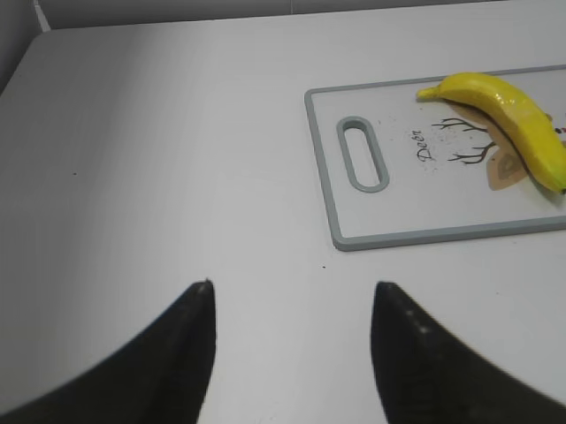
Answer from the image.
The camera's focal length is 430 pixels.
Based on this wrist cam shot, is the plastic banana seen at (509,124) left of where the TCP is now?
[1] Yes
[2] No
2
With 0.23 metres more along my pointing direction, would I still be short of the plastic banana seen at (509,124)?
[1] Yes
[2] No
1
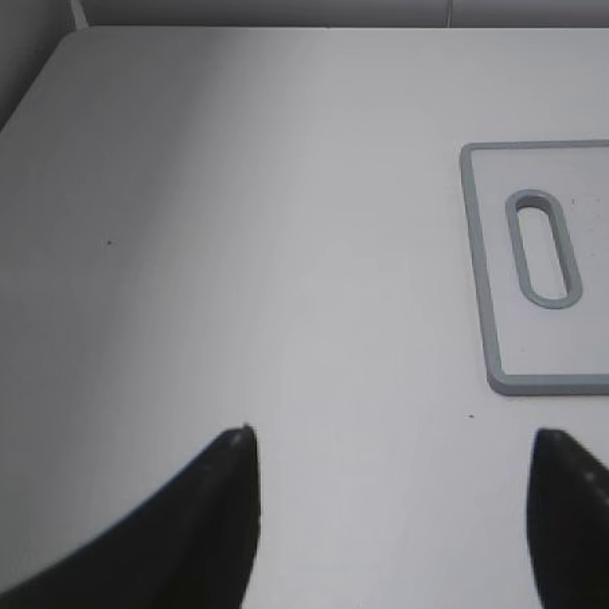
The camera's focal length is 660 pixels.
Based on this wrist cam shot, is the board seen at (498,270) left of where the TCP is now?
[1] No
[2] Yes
1
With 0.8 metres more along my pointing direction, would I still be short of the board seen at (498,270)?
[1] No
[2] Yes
1
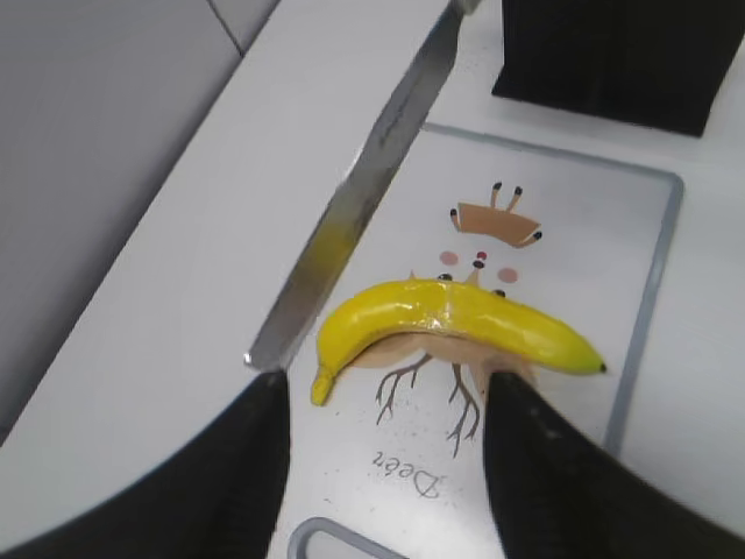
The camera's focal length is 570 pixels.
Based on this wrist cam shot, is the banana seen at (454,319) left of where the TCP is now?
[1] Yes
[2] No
2
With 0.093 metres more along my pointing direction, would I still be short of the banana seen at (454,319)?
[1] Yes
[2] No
1
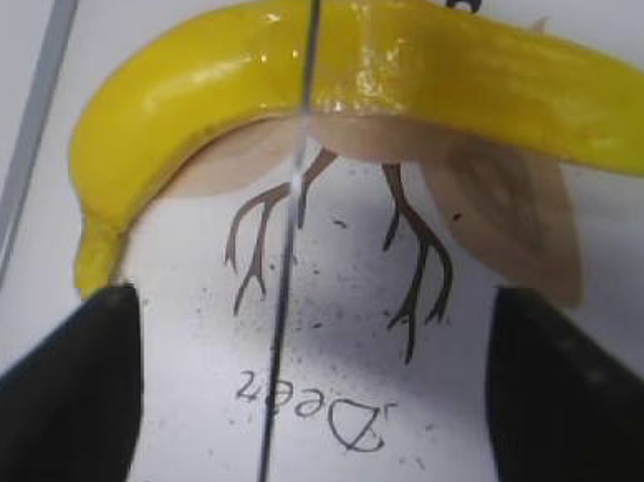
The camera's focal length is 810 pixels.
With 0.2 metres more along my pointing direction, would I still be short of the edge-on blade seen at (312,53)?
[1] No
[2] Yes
1
